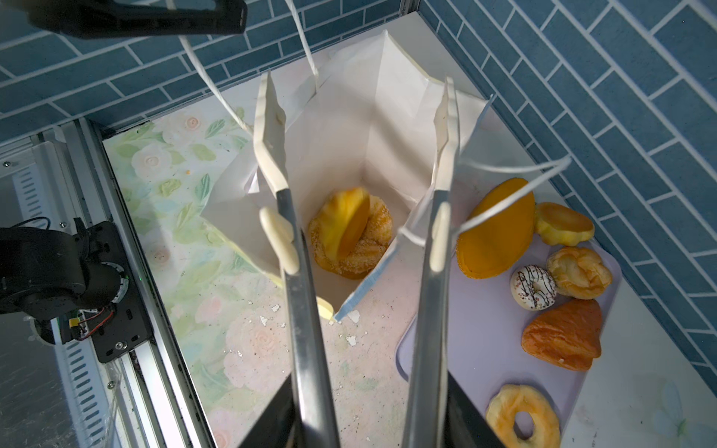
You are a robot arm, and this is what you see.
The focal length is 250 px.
lavender tray in view: YES.
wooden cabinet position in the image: No wooden cabinet in this image.
round bun pixel: (562, 223)
